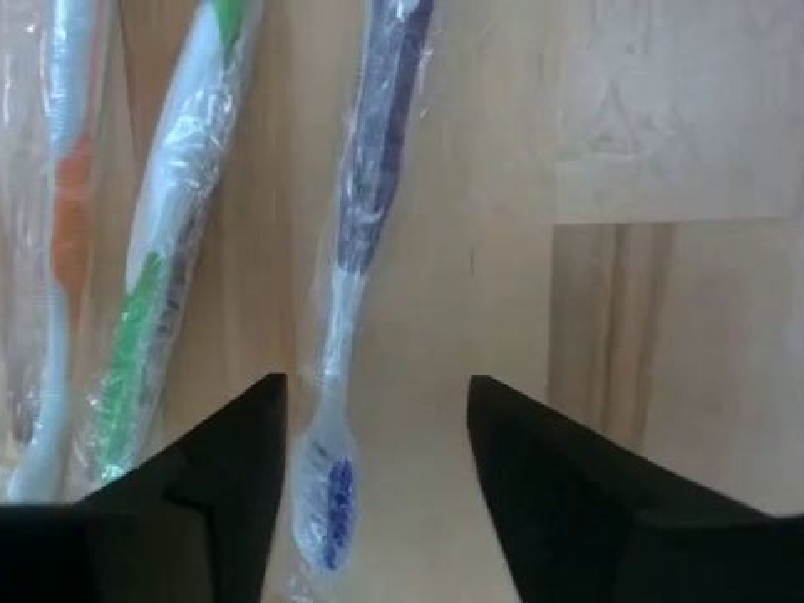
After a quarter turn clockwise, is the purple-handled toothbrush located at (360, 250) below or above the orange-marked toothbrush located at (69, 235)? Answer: below
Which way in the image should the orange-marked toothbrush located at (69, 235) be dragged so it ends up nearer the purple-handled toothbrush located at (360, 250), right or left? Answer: right
